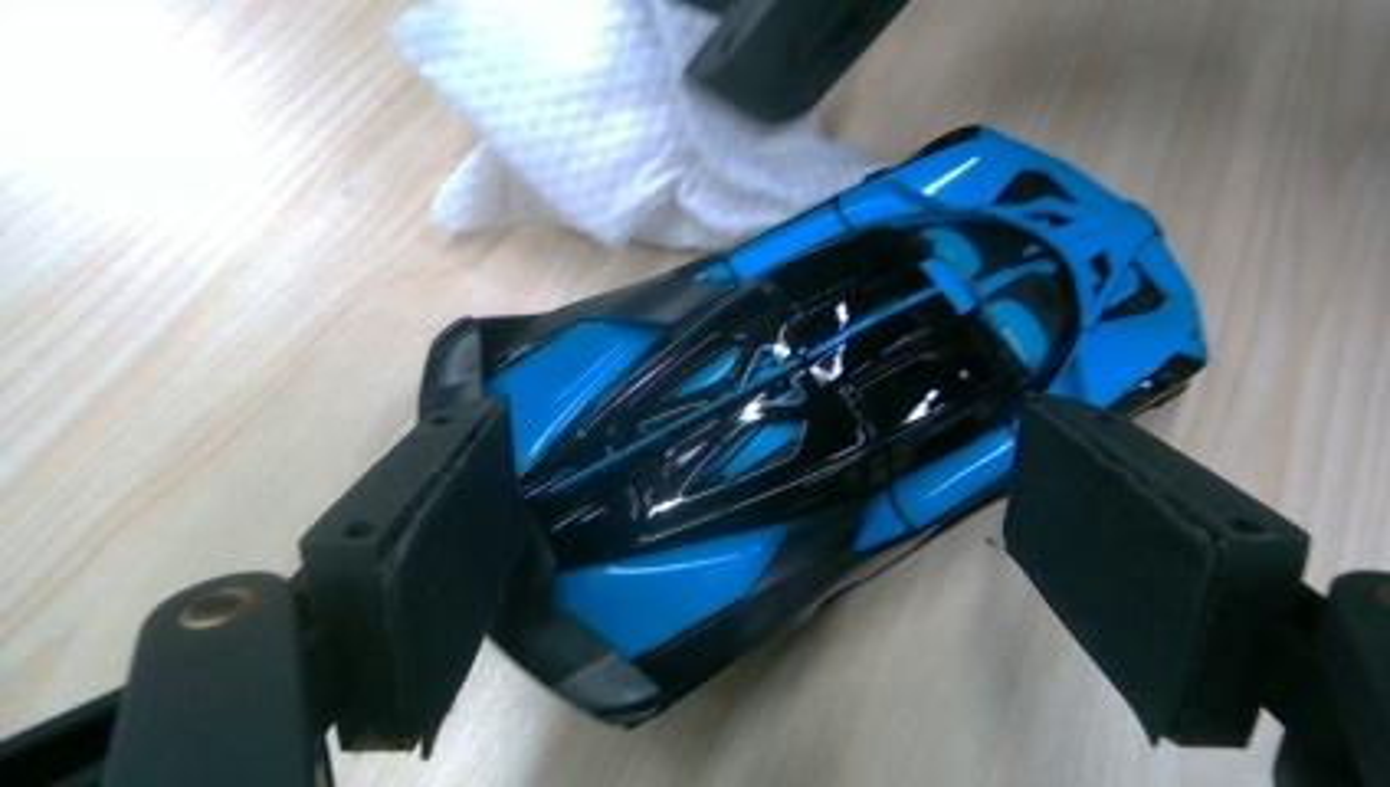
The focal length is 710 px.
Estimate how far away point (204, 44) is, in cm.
18.8
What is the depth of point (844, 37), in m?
0.134
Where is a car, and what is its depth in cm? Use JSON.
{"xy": [765, 401], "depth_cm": 11.2}
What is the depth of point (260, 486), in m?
0.138
